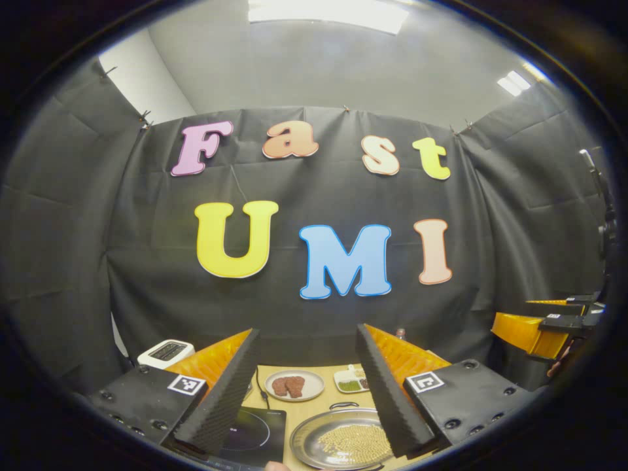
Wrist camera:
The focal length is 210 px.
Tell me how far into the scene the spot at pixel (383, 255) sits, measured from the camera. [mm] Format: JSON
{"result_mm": 795}
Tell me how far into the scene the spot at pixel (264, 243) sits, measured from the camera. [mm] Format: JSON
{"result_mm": 782}
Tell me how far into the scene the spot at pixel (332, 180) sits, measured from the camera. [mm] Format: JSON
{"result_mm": 851}
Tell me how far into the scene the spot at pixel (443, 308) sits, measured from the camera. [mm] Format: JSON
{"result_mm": 777}
